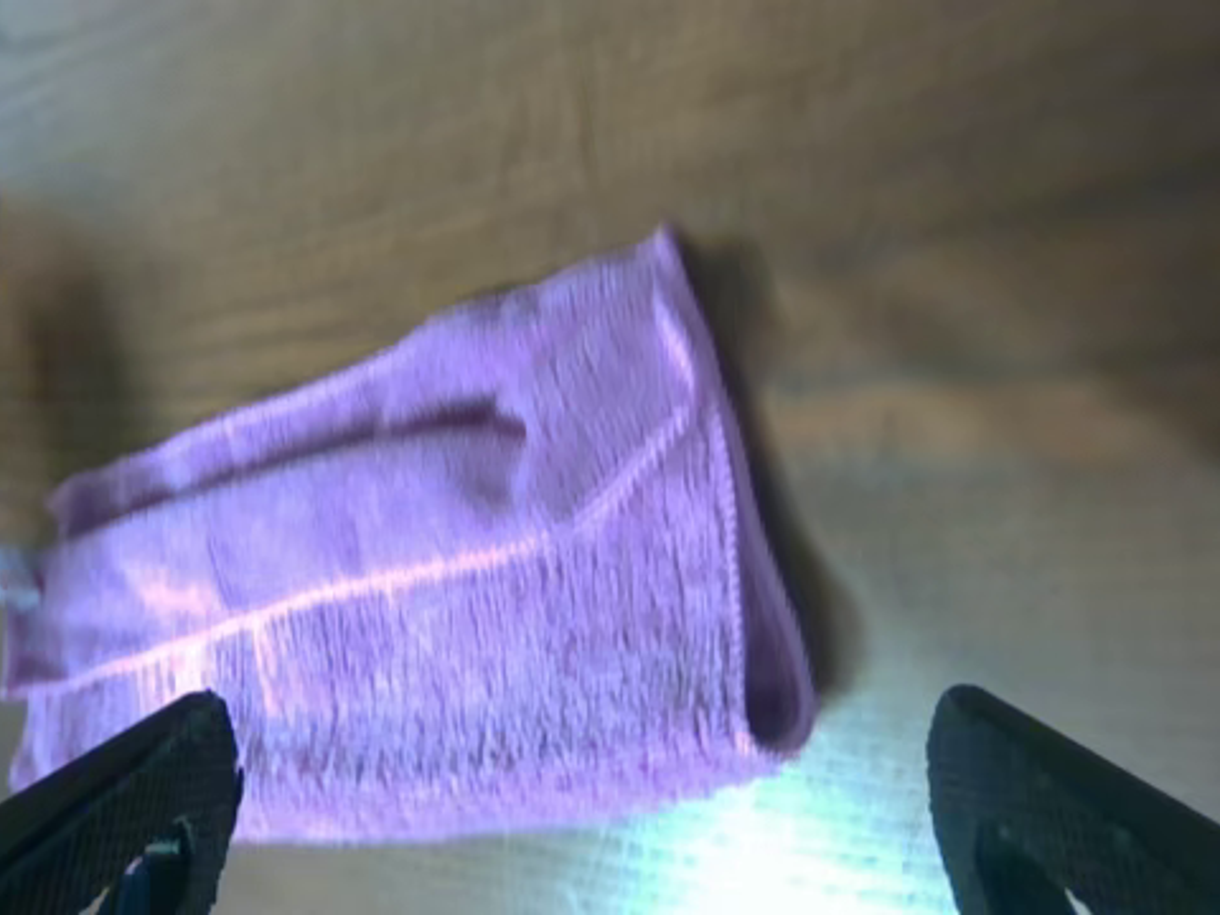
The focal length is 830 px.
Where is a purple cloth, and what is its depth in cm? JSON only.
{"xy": [438, 555], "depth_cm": 20.2}
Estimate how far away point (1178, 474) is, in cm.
13.8
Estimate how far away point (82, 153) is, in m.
0.336
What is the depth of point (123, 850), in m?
0.073
